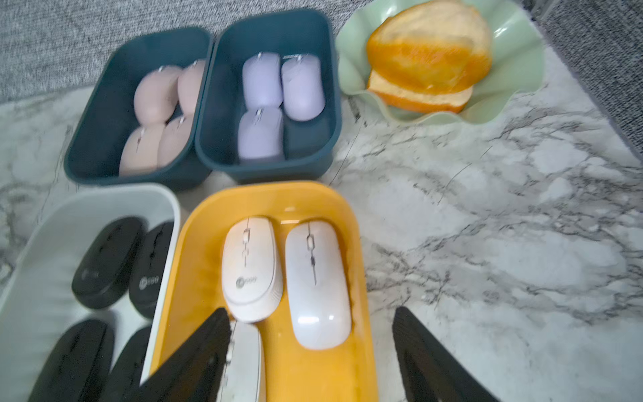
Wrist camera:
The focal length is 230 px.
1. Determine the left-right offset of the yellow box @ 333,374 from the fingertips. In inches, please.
0.7 inches right
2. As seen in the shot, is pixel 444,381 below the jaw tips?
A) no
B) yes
B)
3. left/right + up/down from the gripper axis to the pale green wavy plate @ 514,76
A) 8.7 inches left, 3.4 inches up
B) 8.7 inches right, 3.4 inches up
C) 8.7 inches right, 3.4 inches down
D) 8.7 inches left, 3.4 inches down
B)
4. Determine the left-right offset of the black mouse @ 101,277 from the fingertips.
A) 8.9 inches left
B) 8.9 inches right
A)
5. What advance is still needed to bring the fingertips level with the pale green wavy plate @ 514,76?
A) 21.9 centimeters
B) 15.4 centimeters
A)
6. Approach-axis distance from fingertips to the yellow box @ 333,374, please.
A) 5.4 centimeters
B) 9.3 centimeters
A)
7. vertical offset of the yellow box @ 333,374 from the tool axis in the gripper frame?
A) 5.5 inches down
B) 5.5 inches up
A)
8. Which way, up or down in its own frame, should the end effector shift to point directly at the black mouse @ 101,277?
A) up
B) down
B)
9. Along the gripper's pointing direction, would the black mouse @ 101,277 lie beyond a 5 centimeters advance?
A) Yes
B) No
A)
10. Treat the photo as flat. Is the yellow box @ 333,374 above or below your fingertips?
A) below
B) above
A)
